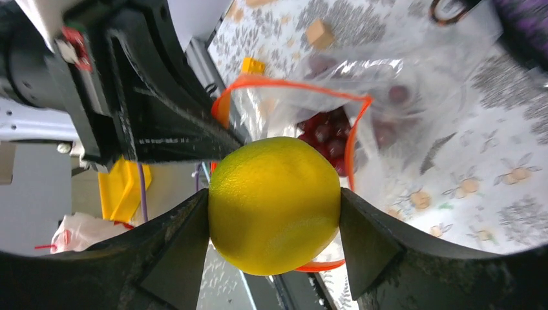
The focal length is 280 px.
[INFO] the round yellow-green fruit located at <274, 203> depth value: 4.7 inches
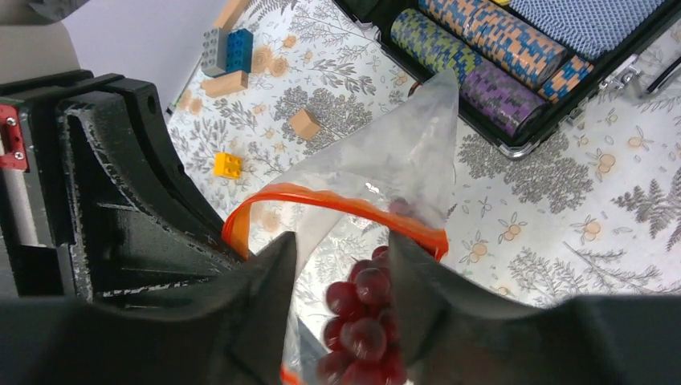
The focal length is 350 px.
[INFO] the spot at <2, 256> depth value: 4.4 inches
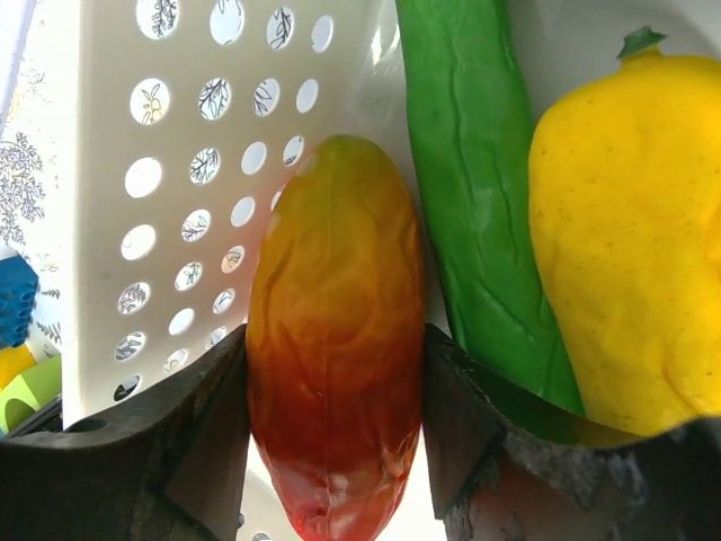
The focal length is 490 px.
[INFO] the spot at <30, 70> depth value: 8.3 inches
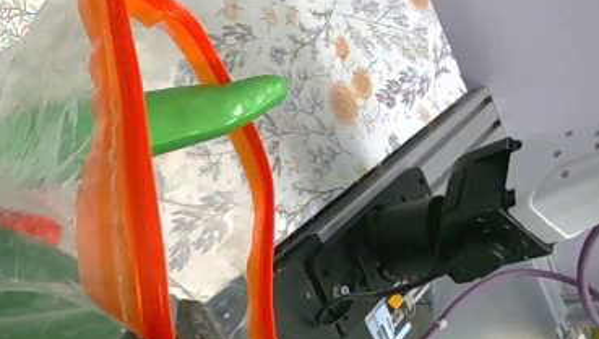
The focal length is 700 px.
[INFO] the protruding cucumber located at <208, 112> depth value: 9.5 inches
